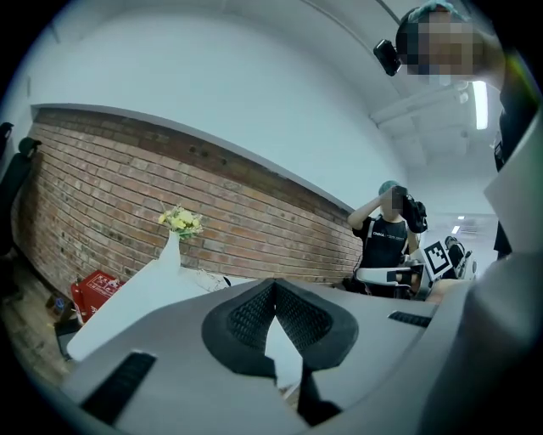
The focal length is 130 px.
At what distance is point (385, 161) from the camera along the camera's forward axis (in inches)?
50.18

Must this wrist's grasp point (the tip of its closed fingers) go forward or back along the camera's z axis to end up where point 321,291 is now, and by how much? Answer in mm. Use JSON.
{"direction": "back", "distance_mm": 29}

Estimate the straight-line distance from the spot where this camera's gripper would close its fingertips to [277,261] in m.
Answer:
0.731

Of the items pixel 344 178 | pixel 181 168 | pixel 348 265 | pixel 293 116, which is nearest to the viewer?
pixel 181 168

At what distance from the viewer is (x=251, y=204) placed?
0.723m

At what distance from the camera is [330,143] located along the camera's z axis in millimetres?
802

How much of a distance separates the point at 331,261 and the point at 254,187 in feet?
2.891

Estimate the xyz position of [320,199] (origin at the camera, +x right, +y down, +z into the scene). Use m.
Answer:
(0.368, -0.136, 0.941)

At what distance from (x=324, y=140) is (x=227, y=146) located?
0.643 m

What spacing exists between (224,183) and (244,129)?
0.978 ft

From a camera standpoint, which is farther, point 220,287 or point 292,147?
point 292,147

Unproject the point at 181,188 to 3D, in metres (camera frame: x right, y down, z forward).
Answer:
(-0.456, -0.145, 0.562)

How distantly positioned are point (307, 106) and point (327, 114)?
212 millimetres

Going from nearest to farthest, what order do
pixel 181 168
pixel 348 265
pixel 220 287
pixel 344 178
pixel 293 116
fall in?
pixel 220 287, pixel 181 168, pixel 293 116, pixel 344 178, pixel 348 265

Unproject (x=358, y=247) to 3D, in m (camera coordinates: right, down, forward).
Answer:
(0.932, 0.333, 1.214)

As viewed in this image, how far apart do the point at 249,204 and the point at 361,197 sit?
36.61 inches

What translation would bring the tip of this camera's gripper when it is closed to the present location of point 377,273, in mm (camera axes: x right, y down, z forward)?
(185, 49, 74)

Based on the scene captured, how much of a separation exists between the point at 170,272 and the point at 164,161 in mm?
543

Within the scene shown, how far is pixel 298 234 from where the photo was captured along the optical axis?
86.4 centimetres

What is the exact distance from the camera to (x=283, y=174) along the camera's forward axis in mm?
730

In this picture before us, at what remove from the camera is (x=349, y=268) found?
116.3 centimetres

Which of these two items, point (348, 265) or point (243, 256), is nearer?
point (243, 256)

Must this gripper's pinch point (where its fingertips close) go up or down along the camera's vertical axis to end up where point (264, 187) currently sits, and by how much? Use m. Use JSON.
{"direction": "up", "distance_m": 0.231}

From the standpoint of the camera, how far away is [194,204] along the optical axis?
1.946 ft

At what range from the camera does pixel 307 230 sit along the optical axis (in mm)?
898

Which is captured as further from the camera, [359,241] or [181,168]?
[359,241]

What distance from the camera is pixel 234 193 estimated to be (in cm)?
68.0
